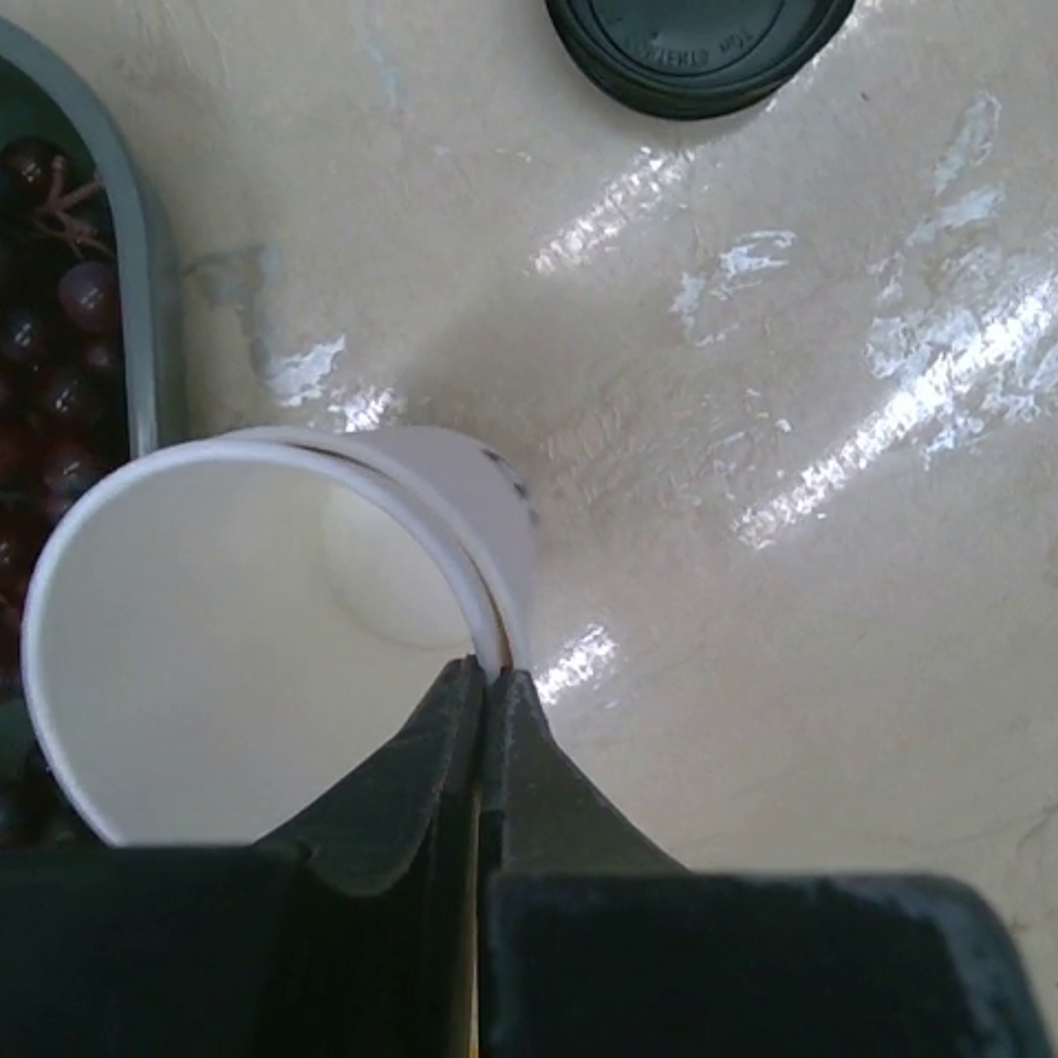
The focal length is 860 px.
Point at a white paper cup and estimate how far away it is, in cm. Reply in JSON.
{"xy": [250, 605], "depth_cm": 19.9}
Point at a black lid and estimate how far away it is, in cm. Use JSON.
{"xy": [671, 56], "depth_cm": 24.9}
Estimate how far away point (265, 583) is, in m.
0.204
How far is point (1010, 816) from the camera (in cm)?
33.5
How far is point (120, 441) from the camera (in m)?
0.262
